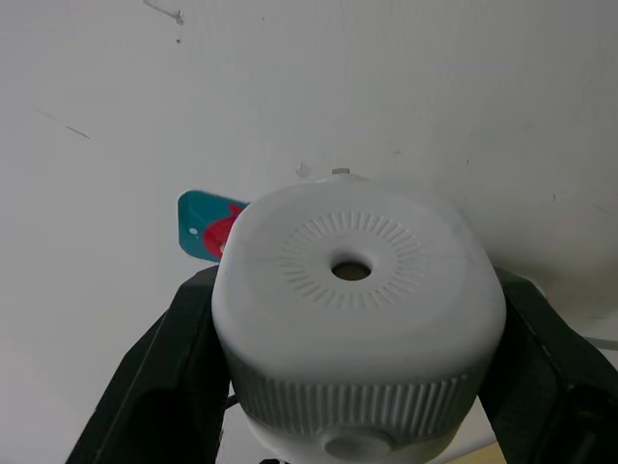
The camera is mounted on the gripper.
Query: Find the distance between point (x=395, y=257) and the camera.
A) 73 millimeters
B) 16 millimeters
C) 34 millimeters
D) 158 millimeters
Result: A
Query: whats closer to the camera point (x=470, y=362) or point (x=317, y=213)
A) point (x=470, y=362)
B) point (x=317, y=213)
Result: A
Query: Please give distance of point (x=470, y=362) from the mosquito repellent heater located at (x=354, y=289).
A) 22 millimeters
B) 39 millimeters
C) 68 millimeters
Result: A
Query: Point (x=424, y=225) is how far from point (x=282, y=247)?
A) 30 millimeters
B) 75 millimeters
C) 47 millimeters
D) 19 millimeters
Result: A
Query: Guess how far point (x=282, y=247) is from the lens.
A) 113 millimeters
B) 172 millimeters
C) 75 millimeters
D) 49 millimeters
Result: C
Query: Based on this photo, what's the distance between point (x=317, y=422) and point (x=317, y=213)?
A) 40 millimeters
B) 24 millimeters
Result: A
Query: From where this photo was taken, how far away is the mosquito repellent heater located at (x=354, y=289)?
A) 68 millimeters
B) 130 millimeters
Result: A
